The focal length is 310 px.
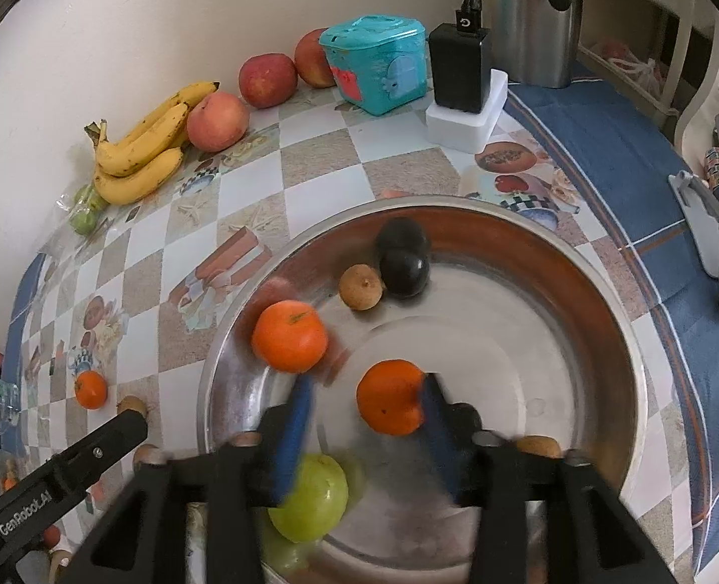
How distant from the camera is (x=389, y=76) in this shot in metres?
0.220

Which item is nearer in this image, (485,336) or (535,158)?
(485,336)

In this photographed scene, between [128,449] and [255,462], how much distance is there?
0.098 meters

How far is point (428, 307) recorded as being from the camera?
0.569ft

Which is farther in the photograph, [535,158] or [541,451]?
[535,158]

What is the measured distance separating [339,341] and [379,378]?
49mm

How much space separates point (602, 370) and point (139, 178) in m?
0.463

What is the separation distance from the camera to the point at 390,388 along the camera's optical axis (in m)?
0.129

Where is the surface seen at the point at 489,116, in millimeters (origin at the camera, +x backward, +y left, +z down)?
(-197, -101, -138)

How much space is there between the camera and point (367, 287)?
165 millimetres

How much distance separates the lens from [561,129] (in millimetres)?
210

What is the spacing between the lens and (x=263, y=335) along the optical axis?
15.2cm

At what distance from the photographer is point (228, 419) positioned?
0.150 metres

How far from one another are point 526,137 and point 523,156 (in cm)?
2.8

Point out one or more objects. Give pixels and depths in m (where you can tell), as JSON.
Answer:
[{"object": "kettle", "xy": [530, 19]}, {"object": "green apple", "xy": [310, 497], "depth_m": 0.115}, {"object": "brown fruit", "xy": [538, 446], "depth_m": 0.112}]

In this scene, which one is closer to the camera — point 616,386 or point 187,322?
point 616,386

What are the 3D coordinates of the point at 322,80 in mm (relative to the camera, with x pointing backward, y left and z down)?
(-294, 43, -245)

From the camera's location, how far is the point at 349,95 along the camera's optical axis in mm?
260
